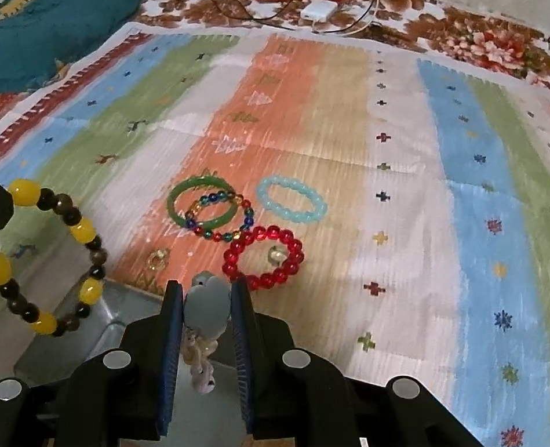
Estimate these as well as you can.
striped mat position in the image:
(474, 177)
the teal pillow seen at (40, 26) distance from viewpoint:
58.9 cm
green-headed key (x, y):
Not visible
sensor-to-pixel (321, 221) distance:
34.9 cm
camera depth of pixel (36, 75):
54.8 cm
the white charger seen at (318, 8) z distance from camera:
81.1 cm
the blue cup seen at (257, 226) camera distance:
Not in view
